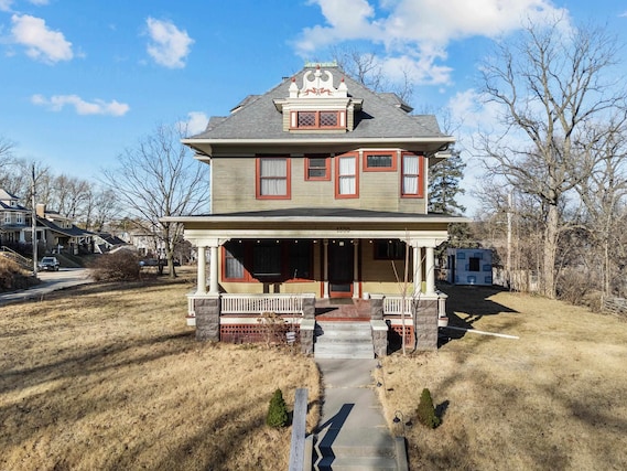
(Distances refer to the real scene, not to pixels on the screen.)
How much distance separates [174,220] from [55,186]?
7127 centimetres

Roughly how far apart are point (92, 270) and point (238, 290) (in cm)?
2070

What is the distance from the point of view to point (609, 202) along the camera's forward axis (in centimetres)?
2265

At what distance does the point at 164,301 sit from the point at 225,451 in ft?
45.5

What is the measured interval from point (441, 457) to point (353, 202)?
8.81m

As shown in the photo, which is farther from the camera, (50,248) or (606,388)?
(50,248)

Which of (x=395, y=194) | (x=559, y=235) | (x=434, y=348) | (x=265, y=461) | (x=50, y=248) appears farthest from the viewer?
(x=50, y=248)

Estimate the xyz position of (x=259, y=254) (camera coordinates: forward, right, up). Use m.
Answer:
(13.72, -2.03, -0.70)

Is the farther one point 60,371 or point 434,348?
point 434,348

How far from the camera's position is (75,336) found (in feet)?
39.3

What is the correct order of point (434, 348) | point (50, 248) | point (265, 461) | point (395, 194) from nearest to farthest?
1. point (265, 461)
2. point (434, 348)
3. point (395, 194)
4. point (50, 248)

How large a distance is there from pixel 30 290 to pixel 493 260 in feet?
108

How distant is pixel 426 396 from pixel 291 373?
3.49 m

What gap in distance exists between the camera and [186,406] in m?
7.26

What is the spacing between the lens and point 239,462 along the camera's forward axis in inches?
225

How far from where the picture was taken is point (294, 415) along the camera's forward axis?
5893 millimetres

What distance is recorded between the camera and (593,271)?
2293 cm

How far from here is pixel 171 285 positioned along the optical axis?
25.4 meters

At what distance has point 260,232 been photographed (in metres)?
11.5

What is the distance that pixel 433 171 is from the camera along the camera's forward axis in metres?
33.8

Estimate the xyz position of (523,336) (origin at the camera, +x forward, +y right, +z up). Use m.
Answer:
(12.39, 7.18, -3.45)

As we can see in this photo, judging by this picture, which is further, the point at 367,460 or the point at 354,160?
the point at 354,160

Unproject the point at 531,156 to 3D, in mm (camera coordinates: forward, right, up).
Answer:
(25456, 15294, 5570)
